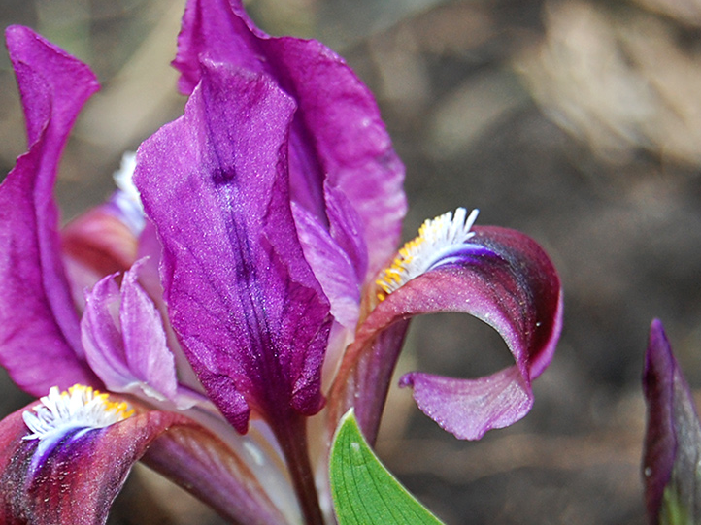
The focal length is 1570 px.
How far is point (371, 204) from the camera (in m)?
0.161
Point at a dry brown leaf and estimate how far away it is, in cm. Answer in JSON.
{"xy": [653, 91], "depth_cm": 29.3}
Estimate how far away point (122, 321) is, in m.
0.154
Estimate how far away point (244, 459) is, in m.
0.159
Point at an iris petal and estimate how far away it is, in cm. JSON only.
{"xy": [235, 248], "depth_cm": 14.5}
